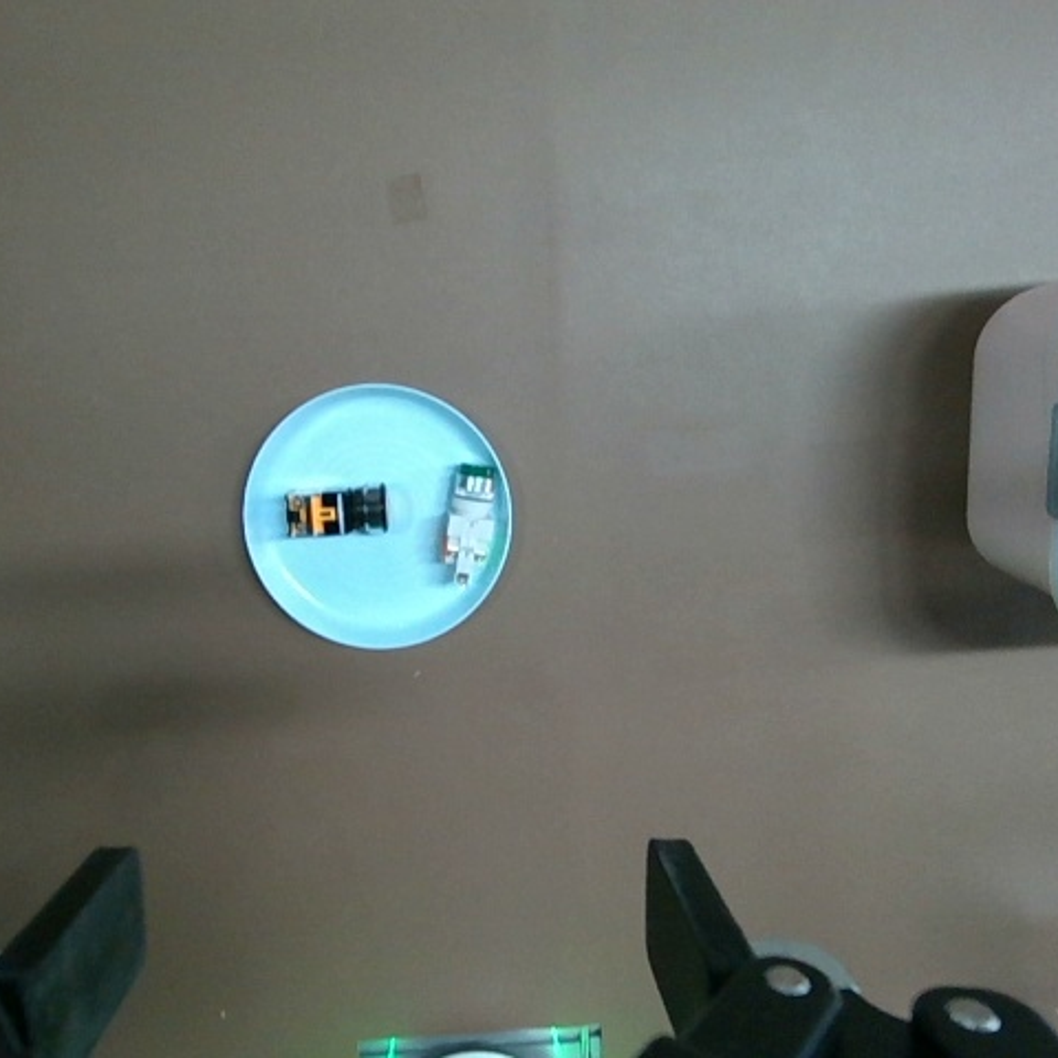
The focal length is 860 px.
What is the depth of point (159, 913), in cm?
66.6
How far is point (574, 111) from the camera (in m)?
0.556
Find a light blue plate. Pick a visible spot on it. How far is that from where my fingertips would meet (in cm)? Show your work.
Where the fingertips would meet: at (400, 861), depth ≈ 16.4 cm
Light blue plate: at (375, 594), depth ≈ 61.3 cm
Ahead = object depth − fingertip depth = 61.3 − 16.4 = 44.9 cm
Right of the fingertips ≈ -4.6 cm
Down from the fingertips ≈ -2.3 cm
Total distance = √(ahead² + right² + down²) = √(44.9² + (-4.6)² + (-2.3)²) = 45.2 cm
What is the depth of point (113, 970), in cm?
13.7
